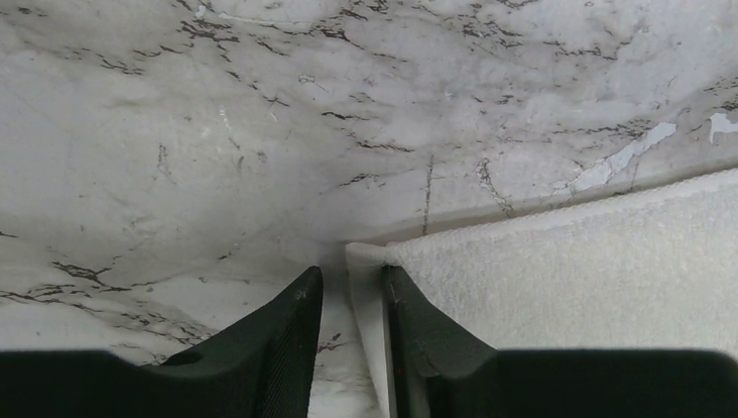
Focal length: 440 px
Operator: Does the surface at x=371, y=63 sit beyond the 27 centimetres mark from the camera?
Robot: Nope.
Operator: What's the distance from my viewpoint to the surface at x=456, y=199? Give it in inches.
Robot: Approximately 5.7 inches.
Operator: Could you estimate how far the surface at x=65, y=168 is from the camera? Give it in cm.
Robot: Approximately 13.2 centimetres.
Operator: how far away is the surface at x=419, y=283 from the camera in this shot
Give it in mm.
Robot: Approximately 156 millimetres.
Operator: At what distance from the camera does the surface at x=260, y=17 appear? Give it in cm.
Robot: Approximately 11.8 centimetres.
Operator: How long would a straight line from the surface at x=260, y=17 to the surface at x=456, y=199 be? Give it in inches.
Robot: Approximately 3.1 inches.
